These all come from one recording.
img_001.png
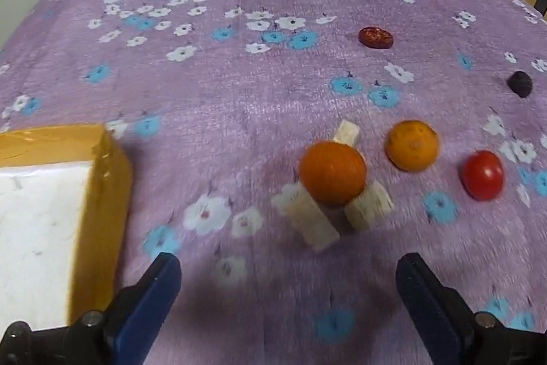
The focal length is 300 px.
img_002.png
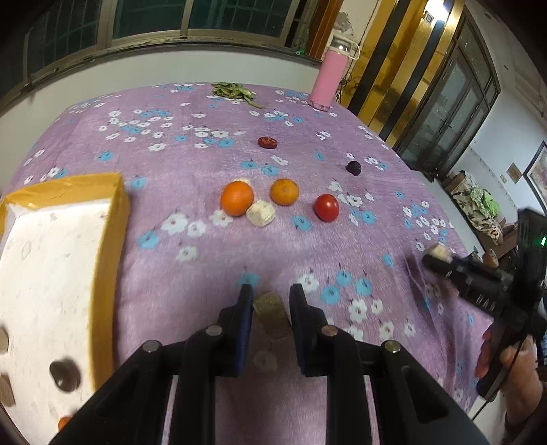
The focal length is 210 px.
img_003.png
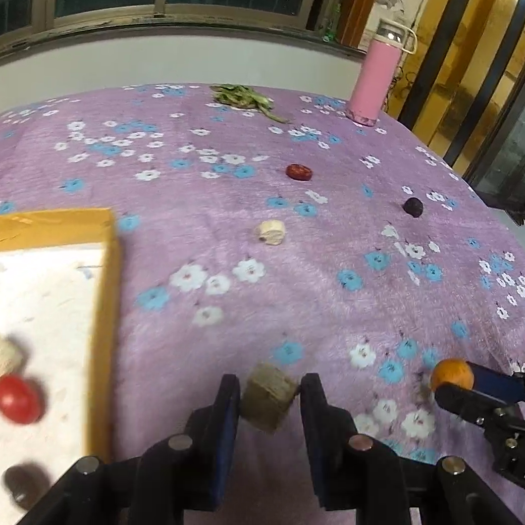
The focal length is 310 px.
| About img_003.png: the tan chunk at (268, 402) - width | 18 mm |
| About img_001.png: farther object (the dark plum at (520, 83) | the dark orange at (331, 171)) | The dark plum |
